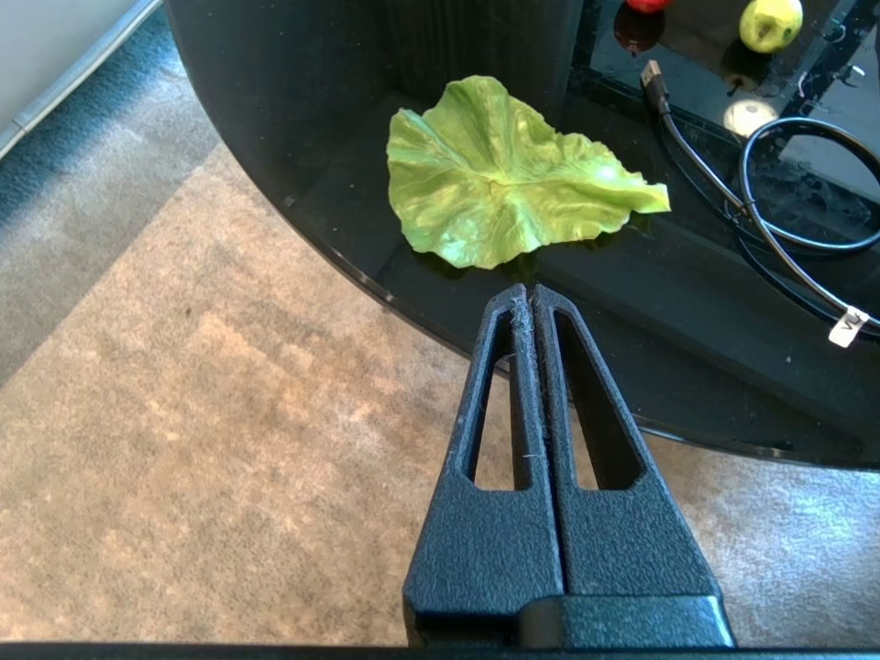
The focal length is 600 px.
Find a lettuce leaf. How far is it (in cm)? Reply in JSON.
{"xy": [496, 179], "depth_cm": 34.5}
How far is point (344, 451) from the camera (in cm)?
73.6
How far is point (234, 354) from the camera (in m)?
0.782
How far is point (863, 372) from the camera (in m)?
0.309
